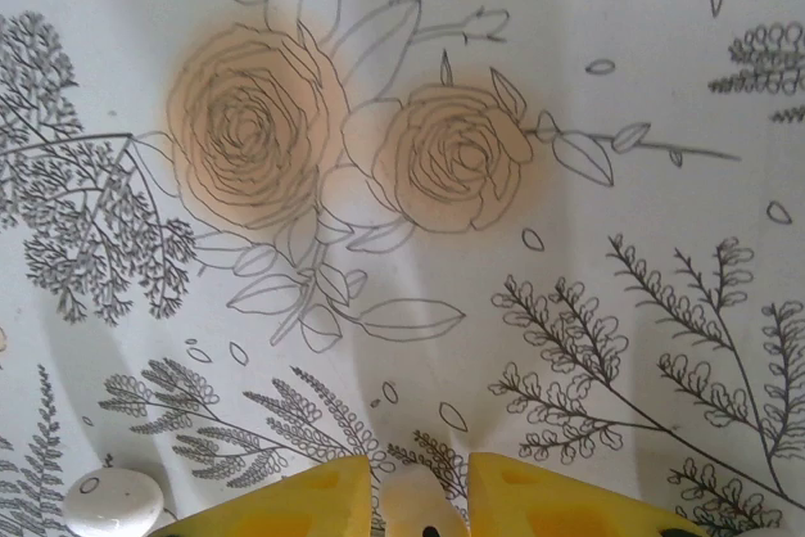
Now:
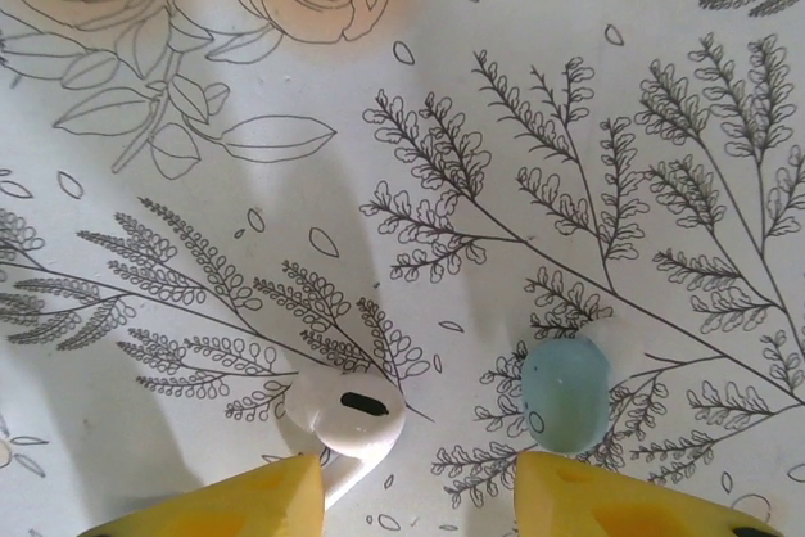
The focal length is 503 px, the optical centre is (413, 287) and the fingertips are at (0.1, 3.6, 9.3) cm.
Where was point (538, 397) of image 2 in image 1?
out of view
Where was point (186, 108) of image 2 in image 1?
[330, 292]
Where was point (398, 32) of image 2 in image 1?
[527, 220]
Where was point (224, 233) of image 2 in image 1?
[361, 401]
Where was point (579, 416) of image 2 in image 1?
out of view
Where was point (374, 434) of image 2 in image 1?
out of view
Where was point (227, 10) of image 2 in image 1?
[366, 207]
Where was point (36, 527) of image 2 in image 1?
out of view
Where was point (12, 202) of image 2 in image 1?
[196, 365]
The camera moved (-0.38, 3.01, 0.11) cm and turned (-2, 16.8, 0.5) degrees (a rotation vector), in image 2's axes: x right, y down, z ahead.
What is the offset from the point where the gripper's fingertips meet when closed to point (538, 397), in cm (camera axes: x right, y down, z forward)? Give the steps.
Same point in image 1: out of view, so can't triangulate
Estimated depth ≈ 8.9 cm
Right of the camera = (x − centre x) × depth / focal length = (538 − 413) × 8.9 / 503 = 2.2 cm
Down from the camera = (y − centre y) × depth / focal length = (397 − 287) × 8.9 / 503 = 1.9 cm
From the fingertips = (right, down, depth) − fingertips = (2.2, 1.9, 8.9) − (0.1, 3.6, 9.3) = (2.1, -1.7, -0.4) cm
Would closing now pinch that exact spot? maybe
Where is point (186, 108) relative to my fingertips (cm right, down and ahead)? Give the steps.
Same point in image 1: (330, 292)
Lens distortion: small
Corrected for the turn = (330, 292) rotated by (2, -16.8, -0.5) degrees = (166, 275)
Shift in y = 275 − 108 = 167 px
Pixels from centre = 275 − 287 = -12 px
Depth = (focal length × move down − pixels from centre × move ahead) / shift = (503 × 3.01 − (-12) × 0.11) / 167 = (1514.03 − (-1.32)) / 167 = 1515.35 / 167 = 9.1 cm
Right of the camera = (x − centre x) × depth / focal length = (186 − 413) × 9.1 / 503 = -4.1 cm
Down from the camera = (y − centre y) × depth / focal length = (108 − 287) × 9.1 / 503 = -3.2 cm
From the fingertips = (right, down, depth) − fingertips = (-4.1, -3.2, 9.1) − (0.1, 3.6, 9.3) = (-4.2, -6.8, -0.2) cm
Would closing now pinch that exact spot? no
